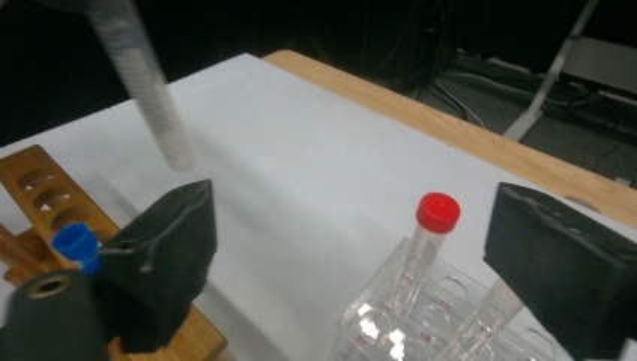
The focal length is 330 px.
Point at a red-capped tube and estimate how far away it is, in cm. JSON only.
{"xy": [437, 221], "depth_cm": 16.4}
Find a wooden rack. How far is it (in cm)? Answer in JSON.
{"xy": [36, 187], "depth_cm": 23.2}
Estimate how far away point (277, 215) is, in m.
0.33
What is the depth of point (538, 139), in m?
1.47
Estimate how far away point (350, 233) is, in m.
0.31
